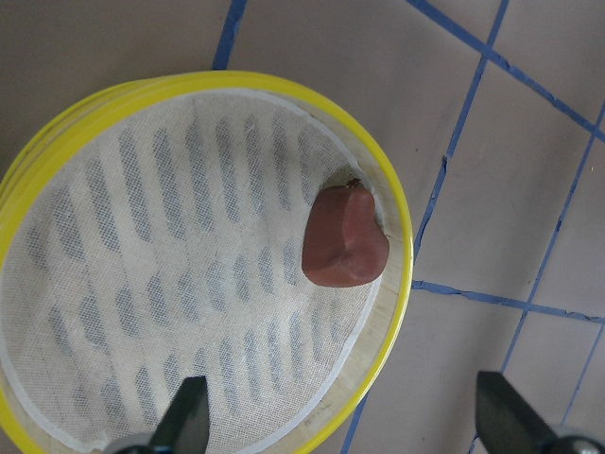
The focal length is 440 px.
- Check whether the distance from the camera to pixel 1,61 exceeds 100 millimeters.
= Yes
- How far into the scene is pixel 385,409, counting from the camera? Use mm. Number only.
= 483
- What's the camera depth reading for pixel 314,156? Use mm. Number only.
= 251
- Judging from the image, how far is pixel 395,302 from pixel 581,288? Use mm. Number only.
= 497
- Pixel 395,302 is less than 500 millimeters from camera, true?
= Yes
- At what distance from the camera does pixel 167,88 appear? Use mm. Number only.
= 178
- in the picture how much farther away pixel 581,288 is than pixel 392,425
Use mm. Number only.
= 140
